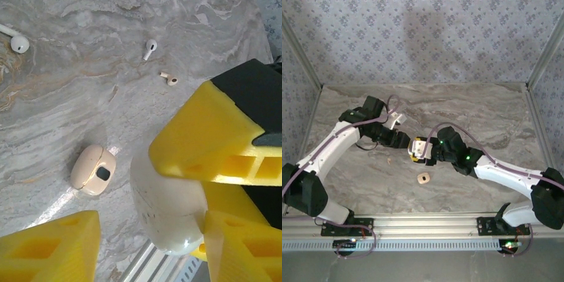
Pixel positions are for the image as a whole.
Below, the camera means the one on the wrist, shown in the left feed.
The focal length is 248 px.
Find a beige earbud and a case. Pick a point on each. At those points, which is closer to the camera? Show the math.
Beige earbud: pixel (169, 78), depth ≈ 37.7 cm
Case: pixel (167, 200), depth ≈ 9.6 cm
Comparison: 9.6 < 37.7
Closer: case
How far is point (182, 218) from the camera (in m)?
0.093
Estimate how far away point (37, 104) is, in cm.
25.5
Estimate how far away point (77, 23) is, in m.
0.282
